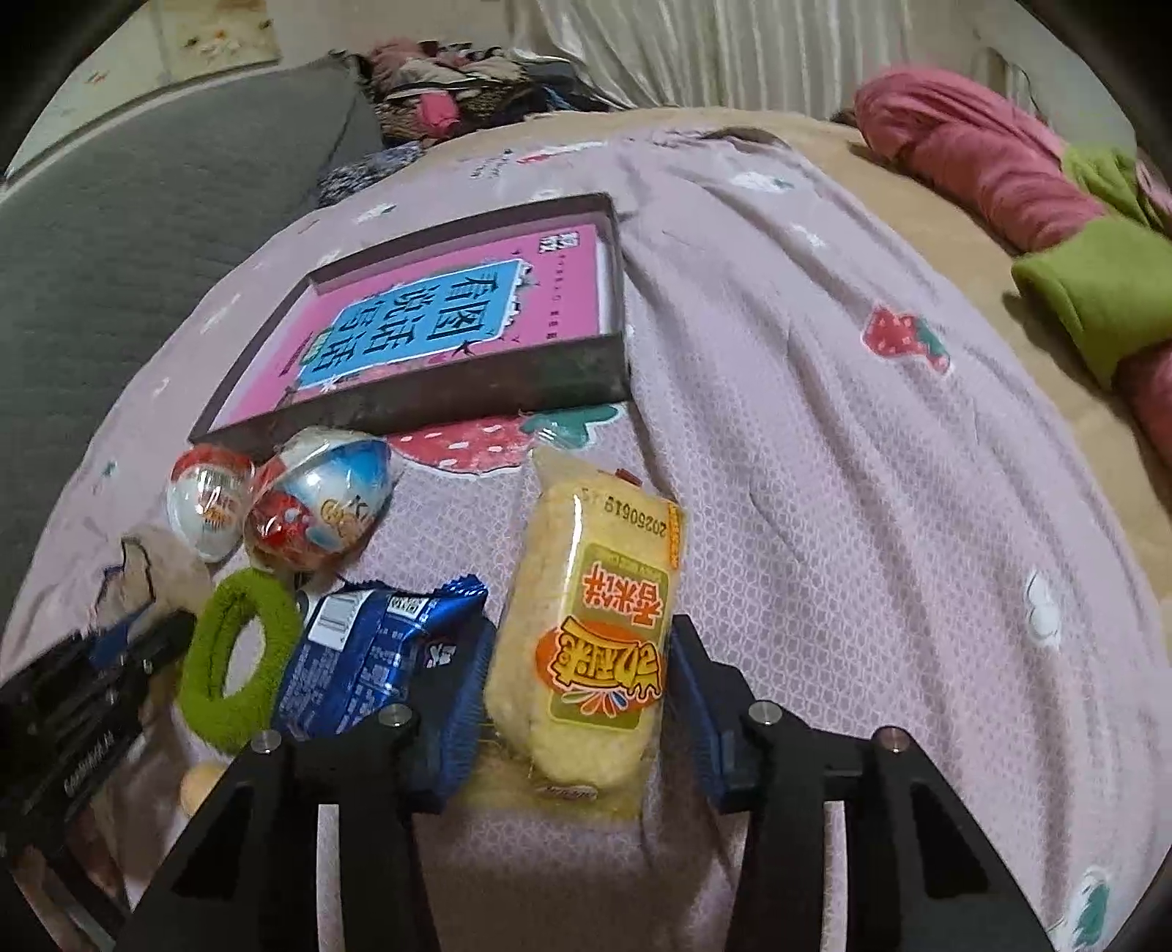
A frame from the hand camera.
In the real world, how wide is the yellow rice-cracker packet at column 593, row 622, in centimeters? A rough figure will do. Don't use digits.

Four centimetres

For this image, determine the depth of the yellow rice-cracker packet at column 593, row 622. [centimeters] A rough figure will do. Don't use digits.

Ten centimetres

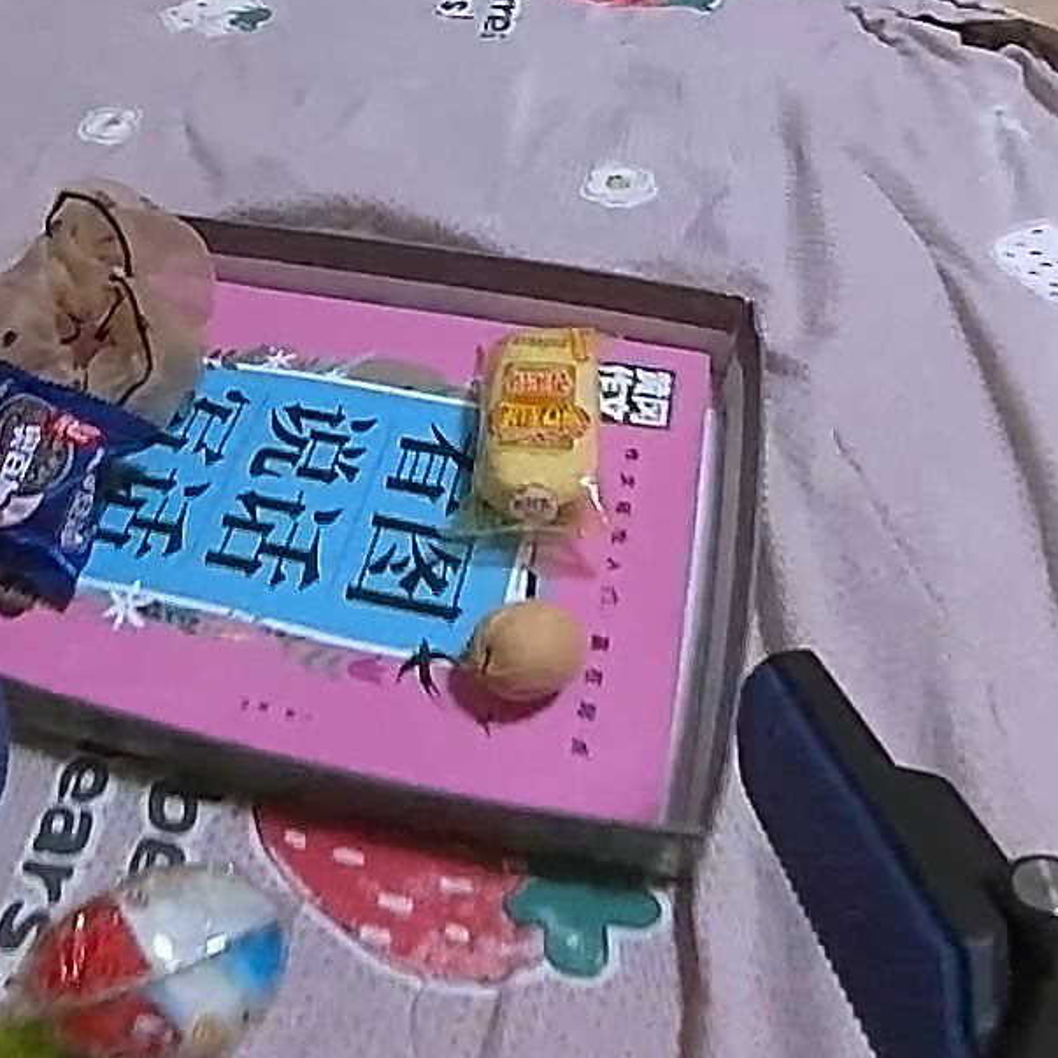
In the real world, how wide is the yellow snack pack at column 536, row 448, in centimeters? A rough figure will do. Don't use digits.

Four centimetres

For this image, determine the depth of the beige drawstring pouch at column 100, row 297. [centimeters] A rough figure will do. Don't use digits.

Forty-one centimetres

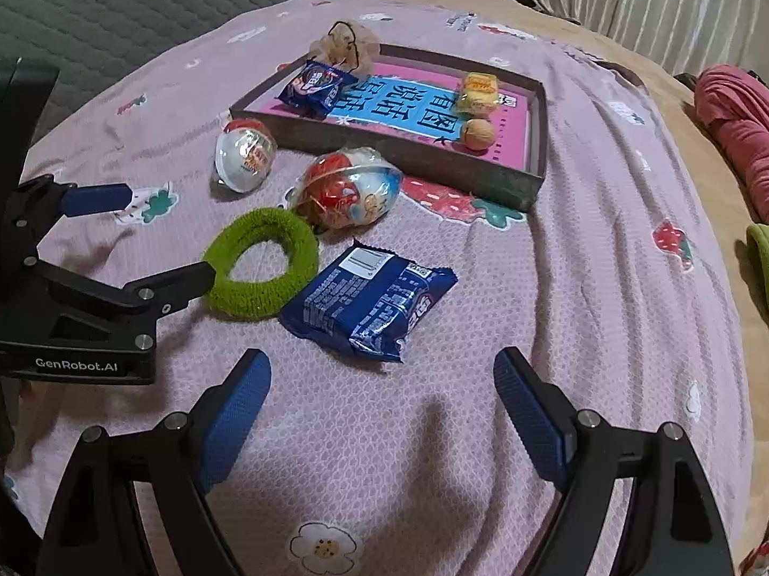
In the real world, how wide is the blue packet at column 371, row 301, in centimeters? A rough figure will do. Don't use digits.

Six centimetres

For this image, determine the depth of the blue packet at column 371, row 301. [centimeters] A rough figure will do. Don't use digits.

Sixteen centimetres

